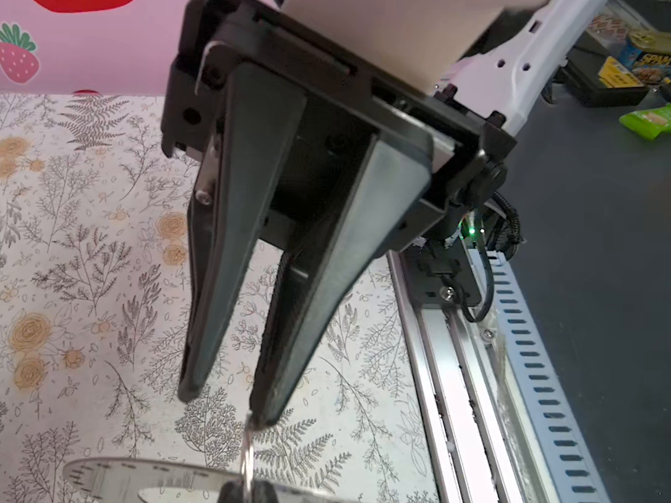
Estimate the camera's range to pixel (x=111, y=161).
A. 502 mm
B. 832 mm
A.
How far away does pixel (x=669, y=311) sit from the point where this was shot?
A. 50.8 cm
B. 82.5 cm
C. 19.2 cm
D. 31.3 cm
A.
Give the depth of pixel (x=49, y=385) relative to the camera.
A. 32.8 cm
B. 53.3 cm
A.
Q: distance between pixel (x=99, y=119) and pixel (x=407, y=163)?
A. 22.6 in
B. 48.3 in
A.
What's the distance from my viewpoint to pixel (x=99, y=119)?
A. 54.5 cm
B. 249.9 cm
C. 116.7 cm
A.
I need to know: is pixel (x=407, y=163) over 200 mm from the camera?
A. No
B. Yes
A.
